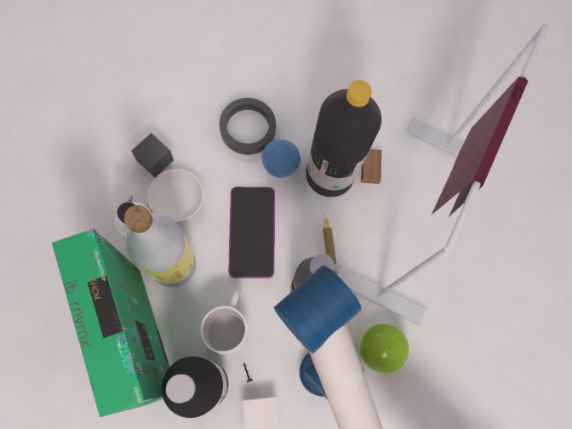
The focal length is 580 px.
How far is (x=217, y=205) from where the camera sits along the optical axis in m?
1.001

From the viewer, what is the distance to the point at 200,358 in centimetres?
74.7

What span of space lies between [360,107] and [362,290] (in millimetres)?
345

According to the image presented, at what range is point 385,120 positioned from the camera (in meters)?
1.060

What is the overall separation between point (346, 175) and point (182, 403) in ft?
1.385

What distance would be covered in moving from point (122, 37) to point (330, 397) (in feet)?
2.638

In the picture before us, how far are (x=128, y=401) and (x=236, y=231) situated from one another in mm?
394

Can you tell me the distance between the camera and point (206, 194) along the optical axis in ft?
3.298

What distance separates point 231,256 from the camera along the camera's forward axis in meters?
0.969

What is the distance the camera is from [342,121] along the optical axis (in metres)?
0.765

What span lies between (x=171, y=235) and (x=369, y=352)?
356 millimetres

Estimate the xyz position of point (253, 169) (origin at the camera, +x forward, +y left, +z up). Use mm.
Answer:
(1021, 58, 79)

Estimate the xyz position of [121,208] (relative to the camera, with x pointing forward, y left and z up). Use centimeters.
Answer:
(84.1, 23.9, 0.8)

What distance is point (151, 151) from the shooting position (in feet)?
3.193

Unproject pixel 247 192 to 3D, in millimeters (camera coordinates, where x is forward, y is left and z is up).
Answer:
(1001, 67, 38)

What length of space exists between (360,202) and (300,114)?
0.197 meters

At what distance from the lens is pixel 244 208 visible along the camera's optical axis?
3.258 feet

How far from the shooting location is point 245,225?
0.985 metres
